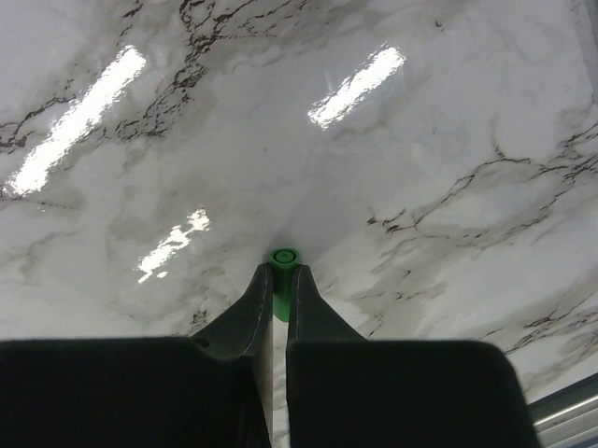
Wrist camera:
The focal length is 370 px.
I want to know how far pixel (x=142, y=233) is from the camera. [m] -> I'd say 0.137 meters.
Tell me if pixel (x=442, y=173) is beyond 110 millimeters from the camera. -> Yes.
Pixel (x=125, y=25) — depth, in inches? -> I'd estimate 3.9 inches.
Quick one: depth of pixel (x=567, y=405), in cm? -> Around 25.4 centimeters.
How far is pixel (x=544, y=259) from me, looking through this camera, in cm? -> The camera is 16.9 centimeters from pixel (x=544, y=259).
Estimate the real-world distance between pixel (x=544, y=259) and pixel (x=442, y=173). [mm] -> Looks like 77 millimeters.
